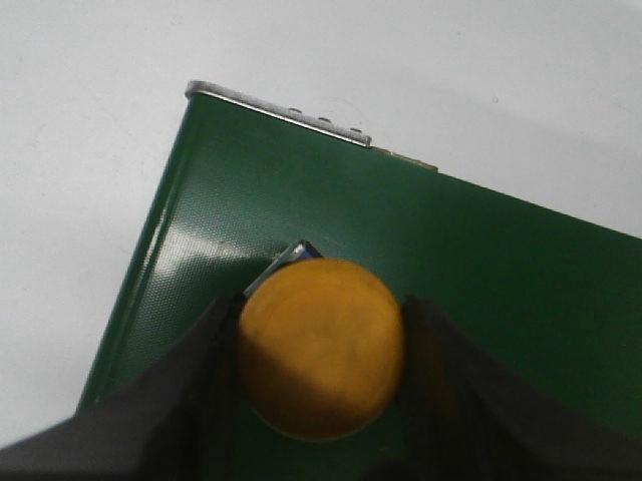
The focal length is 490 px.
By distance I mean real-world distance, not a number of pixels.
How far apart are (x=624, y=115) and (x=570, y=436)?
30.8cm

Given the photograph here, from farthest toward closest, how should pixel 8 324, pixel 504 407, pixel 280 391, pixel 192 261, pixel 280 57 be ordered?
pixel 280 57, pixel 8 324, pixel 192 261, pixel 280 391, pixel 504 407

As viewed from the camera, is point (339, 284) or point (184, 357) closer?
point (184, 357)

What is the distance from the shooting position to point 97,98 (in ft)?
0.868

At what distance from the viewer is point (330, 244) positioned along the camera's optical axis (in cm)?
20.6

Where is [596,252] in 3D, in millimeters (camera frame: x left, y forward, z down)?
(-124, 223, 15)

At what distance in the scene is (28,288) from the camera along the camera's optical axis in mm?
248

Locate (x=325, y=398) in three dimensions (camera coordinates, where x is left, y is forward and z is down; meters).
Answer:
(-0.001, 0.108, 0.040)

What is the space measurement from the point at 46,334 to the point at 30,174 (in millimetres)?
81

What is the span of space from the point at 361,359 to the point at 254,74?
0.209 m

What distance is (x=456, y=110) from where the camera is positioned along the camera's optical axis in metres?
0.296

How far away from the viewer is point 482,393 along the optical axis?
7.9cm

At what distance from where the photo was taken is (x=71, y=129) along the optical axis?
26.1 centimetres

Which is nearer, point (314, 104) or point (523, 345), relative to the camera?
point (523, 345)

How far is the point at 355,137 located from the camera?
212 millimetres

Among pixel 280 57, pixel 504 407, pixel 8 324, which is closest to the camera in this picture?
pixel 504 407

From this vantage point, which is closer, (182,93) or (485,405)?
(485,405)

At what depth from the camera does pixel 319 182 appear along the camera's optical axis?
8.19 inches

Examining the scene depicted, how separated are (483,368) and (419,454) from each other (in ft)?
0.101

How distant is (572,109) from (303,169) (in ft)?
0.649

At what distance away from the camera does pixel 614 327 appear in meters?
0.220

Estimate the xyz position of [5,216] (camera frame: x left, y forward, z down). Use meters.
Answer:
(0.160, 0.250, -0.001)

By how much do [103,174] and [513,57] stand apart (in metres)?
0.250
